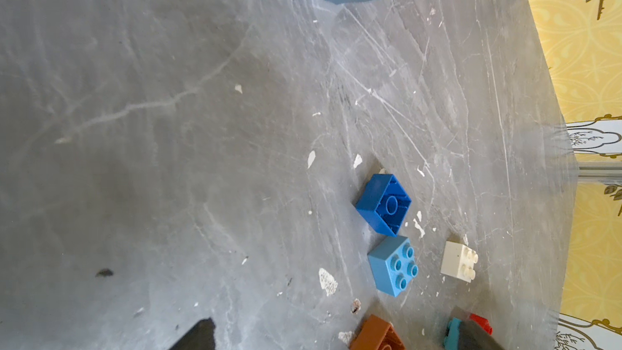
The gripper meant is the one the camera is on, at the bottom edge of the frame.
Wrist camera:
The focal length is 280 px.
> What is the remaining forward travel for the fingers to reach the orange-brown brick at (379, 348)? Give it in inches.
2.6 inches.
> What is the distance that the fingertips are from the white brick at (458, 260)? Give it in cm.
22.9 centimetres.
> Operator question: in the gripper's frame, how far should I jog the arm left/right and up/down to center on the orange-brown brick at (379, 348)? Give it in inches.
1.3 inches to the right / 4.2 inches down.
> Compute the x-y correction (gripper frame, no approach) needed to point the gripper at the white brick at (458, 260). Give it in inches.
5.0 inches to the right / 4.3 inches down.
